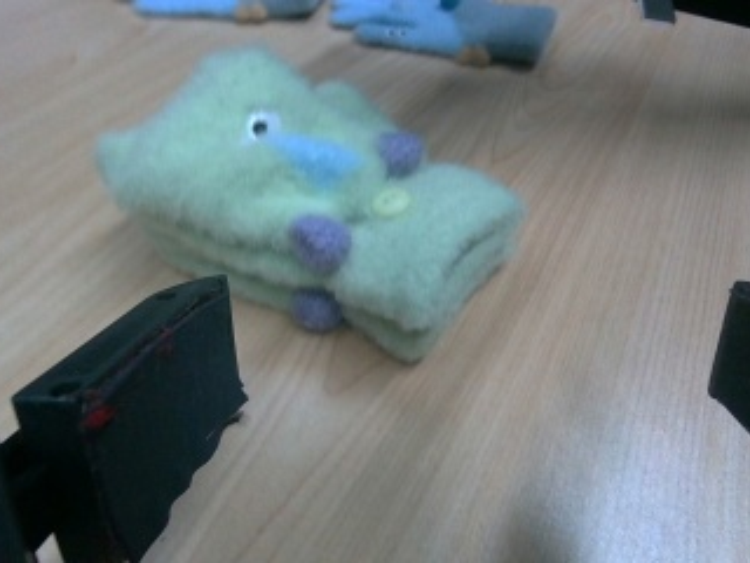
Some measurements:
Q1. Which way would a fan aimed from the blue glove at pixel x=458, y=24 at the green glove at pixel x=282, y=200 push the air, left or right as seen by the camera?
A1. left

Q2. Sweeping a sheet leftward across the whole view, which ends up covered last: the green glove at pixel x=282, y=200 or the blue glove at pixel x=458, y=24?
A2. the green glove

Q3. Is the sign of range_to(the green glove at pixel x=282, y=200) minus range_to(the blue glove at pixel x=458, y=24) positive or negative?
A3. negative

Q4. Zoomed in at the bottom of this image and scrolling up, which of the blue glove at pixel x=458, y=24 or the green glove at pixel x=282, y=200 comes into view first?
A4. the green glove

